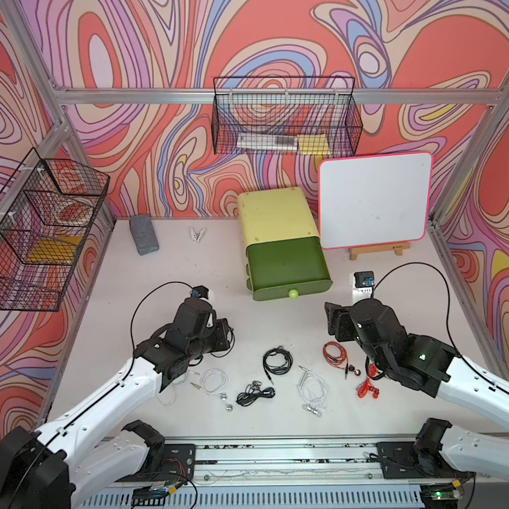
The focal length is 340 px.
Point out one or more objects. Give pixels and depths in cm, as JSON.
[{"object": "red earphones coiled", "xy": [334, 354], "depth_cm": 91.0}, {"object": "grey sponge block", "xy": [143, 229], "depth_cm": 116.1}, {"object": "aluminium base rail", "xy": [247, 475], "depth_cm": 74.0}, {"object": "white earphones", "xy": [313, 389], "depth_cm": 85.4}, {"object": "wooden easel stand", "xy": [398, 248], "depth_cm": 109.0}, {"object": "pink framed whiteboard", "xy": [364, 200], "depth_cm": 102.2}]
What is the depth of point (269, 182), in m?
1.153
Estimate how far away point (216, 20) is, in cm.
79.9
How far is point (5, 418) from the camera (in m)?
0.758
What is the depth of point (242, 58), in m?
0.862
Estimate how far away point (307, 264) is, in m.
0.891
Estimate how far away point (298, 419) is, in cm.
81.6
